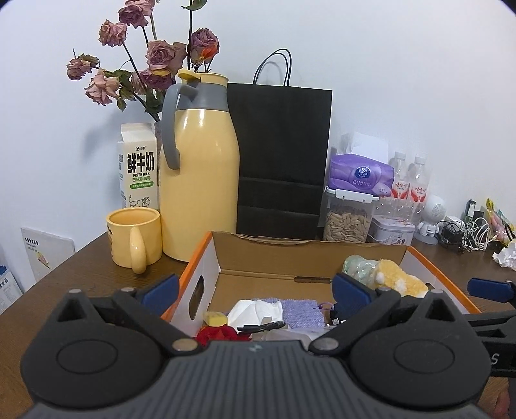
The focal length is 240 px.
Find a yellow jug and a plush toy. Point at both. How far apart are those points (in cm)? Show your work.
Yellow jug: pixel (199, 160), depth ≈ 34.2 cm
Plush toy: pixel (387, 274), depth ≈ 24.6 cm
Offset in the image plane ≈ 28.0 cm
Depth offset = 34.2 − 24.6 = 9.6 cm
Distance = √(offset in the image plane² + depth offset²) = √(28.0² + 9.6²) = 29.6 cm
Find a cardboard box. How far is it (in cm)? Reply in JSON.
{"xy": [230, 268], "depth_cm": 36.1}
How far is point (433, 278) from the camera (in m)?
0.261
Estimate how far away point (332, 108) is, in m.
0.532
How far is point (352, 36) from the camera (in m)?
0.463
